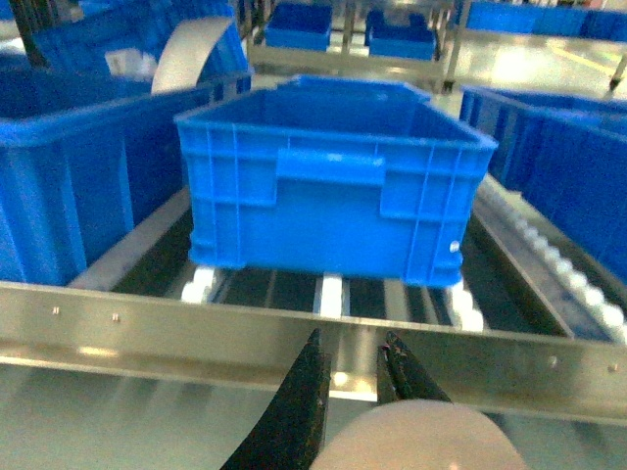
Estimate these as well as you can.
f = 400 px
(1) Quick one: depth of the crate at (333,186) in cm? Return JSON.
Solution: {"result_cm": 39.0}
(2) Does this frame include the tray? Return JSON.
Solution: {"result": true}
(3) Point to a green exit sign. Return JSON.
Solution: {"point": null}
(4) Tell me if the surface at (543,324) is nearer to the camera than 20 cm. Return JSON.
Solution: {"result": false}
